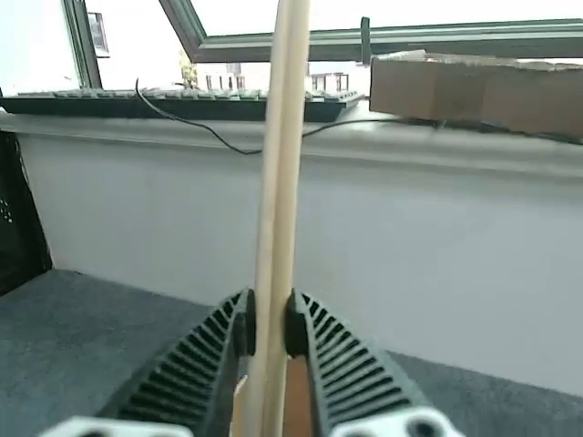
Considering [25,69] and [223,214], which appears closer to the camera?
[223,214]

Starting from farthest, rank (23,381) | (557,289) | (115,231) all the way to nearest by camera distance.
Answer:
(115,231)
(23,381)
(557,289)

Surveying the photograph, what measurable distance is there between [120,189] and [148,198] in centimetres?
5.6

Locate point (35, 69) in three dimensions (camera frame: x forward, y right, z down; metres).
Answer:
(0.727, -0.472, -0.265)

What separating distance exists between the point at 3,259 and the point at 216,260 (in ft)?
1.372

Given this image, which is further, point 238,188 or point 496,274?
point 238,188

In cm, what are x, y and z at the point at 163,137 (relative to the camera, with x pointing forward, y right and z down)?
(52.7, -17.7, -10.4)

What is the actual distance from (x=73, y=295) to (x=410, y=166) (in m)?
0.573

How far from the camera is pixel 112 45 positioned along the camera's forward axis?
820 millimetres

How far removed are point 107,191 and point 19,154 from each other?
8.37 inches

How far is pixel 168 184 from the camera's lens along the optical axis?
575 millimetres

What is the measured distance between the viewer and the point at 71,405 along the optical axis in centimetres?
45.5

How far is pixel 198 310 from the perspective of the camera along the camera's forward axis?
2.030 ft

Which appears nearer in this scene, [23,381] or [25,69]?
[23,381]

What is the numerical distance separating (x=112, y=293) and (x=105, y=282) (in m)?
0.044

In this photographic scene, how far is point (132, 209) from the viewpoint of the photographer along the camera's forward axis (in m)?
0.628

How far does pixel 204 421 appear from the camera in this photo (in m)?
0.078

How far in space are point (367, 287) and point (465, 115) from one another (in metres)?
0.224

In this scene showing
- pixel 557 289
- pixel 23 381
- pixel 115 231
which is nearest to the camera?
pixel 557 289

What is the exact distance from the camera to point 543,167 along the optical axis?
1.140 ft

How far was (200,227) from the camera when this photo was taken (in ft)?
1.893

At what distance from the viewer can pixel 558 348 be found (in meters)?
0.414

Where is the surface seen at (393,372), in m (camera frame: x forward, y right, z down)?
(0.089, 0.020, 0.033)
